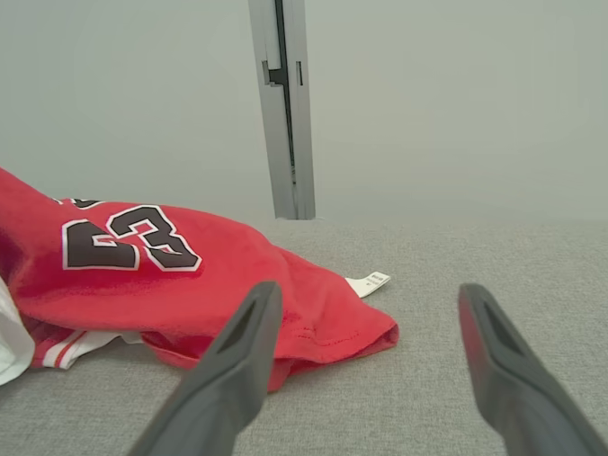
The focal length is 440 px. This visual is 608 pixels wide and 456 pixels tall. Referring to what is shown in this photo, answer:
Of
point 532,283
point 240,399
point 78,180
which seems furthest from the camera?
point 78,180

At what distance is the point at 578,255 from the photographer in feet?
1.259

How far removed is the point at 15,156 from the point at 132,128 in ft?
0.775

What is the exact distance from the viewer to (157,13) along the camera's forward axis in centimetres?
71.4

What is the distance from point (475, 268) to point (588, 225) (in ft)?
0.597

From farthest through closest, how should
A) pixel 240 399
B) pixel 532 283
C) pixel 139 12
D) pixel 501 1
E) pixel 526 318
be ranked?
1. pixel 139 12
2. pixel 501 1
3. pixel 532 283
4. pixel 526 318
5. pixel 240 399

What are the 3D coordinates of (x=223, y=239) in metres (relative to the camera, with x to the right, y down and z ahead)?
(-0.061, 0.010, 0.353)

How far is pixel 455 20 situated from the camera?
653 millimetres

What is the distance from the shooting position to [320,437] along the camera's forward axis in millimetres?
226

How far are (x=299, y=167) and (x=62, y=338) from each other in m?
0.541

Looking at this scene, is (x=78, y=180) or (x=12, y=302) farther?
(x=78, y=180)

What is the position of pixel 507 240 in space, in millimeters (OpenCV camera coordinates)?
(199, 12, 416)

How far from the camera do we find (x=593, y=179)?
713mm

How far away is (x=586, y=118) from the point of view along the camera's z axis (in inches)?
26.60

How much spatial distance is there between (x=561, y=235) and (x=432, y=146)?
1.127 feet

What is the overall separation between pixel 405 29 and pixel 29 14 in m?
0.582

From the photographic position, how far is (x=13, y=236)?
0.282m

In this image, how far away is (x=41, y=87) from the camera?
792 millimetres

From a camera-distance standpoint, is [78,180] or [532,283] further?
[78,180]

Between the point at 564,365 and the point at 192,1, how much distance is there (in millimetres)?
693

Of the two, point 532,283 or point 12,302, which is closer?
point 12,302

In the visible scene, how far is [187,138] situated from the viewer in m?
0.789

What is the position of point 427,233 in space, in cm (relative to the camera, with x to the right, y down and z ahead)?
(12.4, 0.5, 43.4)
